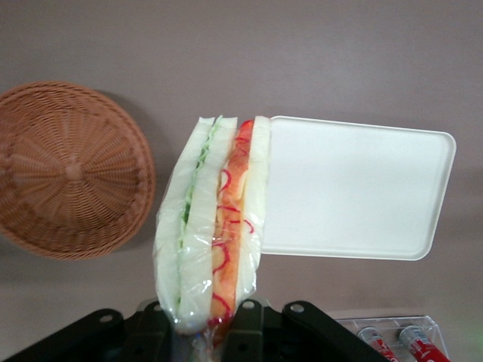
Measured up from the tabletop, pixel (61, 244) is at 4 cm.
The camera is 54 cm above the tabletop.
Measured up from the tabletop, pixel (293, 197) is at 0 cm.
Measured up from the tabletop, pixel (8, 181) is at 2 cm.
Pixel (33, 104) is 3 cm above the tabletop.
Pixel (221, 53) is 0 cm above the tabletop.
